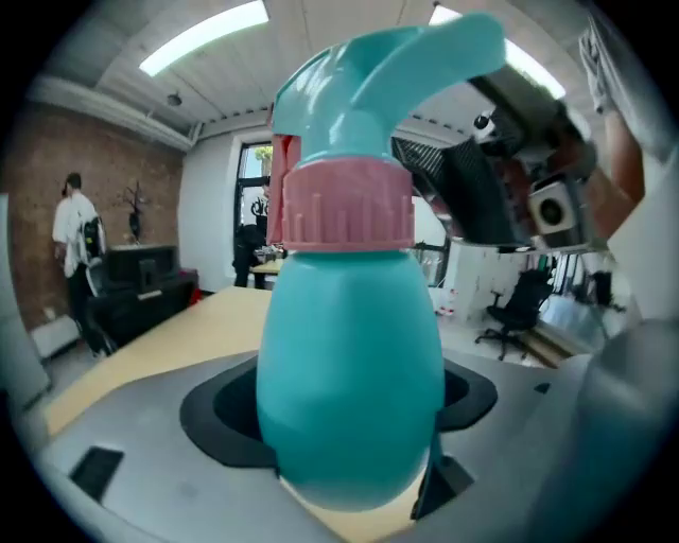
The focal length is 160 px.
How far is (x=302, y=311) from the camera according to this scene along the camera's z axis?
119 millimetres

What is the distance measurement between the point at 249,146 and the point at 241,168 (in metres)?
0.426

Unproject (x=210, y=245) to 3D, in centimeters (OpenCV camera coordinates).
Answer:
(-225.8, -44.3, 225.5)

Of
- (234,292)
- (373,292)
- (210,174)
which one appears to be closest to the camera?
(373,292)

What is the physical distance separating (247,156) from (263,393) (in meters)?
3.382

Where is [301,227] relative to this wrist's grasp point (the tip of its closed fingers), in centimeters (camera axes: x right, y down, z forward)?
(-4.2, -8.9, 1.6)

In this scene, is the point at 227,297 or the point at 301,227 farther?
the point at 227,297

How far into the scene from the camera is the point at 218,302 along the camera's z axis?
615 mm

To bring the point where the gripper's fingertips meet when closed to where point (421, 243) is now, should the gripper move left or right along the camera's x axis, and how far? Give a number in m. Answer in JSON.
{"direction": "right", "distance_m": 1.327}

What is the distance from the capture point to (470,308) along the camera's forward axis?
180.3 centimetres

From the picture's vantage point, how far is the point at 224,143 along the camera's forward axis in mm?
1850

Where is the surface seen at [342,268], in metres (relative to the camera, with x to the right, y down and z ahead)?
(-0.001, -0.002, 0.121)

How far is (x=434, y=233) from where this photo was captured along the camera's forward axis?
2.539 metres

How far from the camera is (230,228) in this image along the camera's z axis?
7.650ft

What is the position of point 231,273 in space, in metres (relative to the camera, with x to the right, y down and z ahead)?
(-1.955, 0.028, 2.481)

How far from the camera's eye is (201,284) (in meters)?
2.416

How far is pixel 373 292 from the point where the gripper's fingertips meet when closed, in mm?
41

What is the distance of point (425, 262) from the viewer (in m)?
2.648

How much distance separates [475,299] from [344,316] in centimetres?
246.8

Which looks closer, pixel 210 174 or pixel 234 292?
pixel 234 292

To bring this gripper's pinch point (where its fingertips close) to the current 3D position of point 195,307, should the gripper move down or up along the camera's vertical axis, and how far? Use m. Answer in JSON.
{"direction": "down", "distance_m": 0.100}

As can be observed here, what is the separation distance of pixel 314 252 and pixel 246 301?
2.316 feet

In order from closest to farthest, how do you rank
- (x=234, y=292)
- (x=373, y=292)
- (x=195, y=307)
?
(x=373, y=292), (x=195, y=307), (x=234, y=292)

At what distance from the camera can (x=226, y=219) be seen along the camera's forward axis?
2.199m

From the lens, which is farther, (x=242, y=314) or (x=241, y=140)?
(x=241, y=140)

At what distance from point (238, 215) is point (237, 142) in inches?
49.86

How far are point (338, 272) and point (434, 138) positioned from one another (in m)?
3.007
